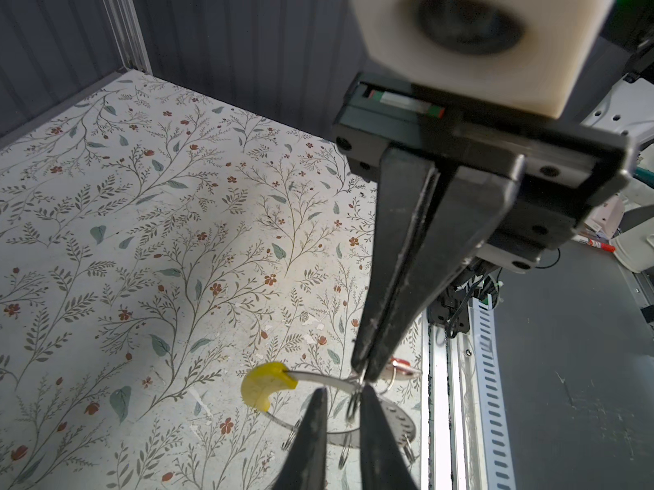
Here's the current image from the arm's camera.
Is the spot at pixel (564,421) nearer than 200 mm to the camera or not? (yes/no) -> No.
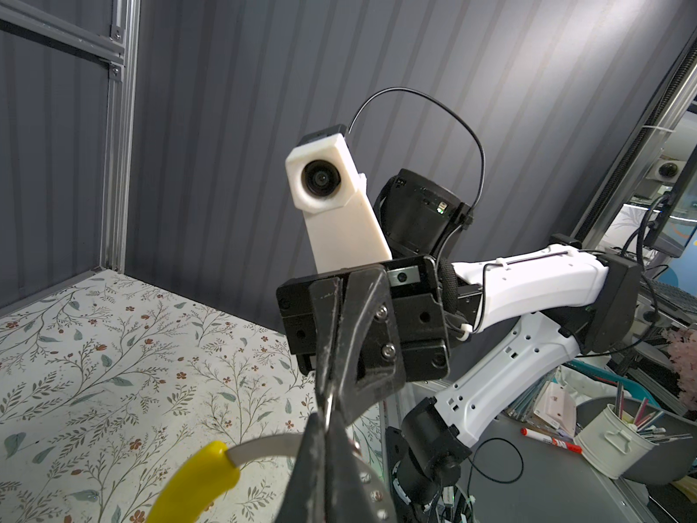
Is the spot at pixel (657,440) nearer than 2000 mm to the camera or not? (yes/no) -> Yes.
